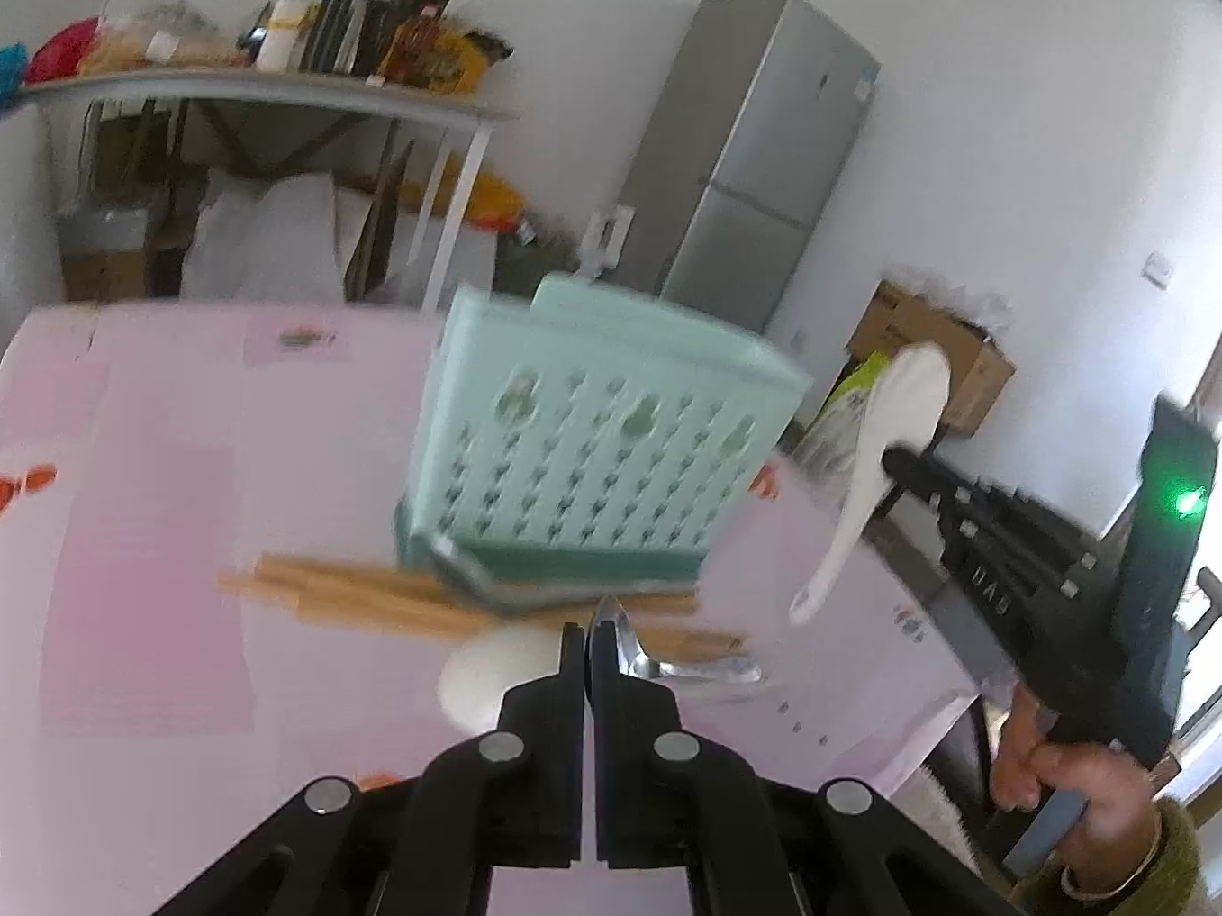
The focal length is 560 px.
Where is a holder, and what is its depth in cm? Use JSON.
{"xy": [588, 445], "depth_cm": 24.6}
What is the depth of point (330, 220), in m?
1.271
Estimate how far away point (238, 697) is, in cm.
17.1
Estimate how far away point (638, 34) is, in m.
1.683
